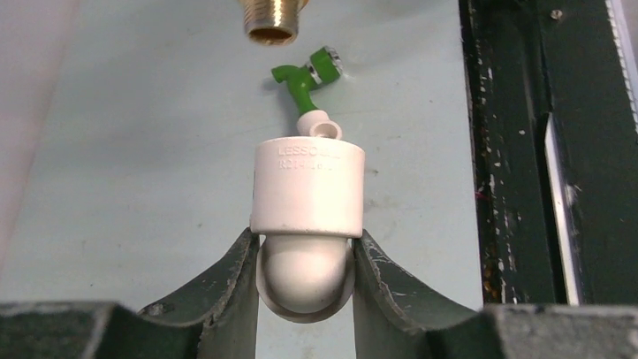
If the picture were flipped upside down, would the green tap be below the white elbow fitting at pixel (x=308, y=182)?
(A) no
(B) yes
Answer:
(B)
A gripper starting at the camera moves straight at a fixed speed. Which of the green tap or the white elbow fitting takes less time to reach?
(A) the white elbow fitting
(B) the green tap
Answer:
(A)
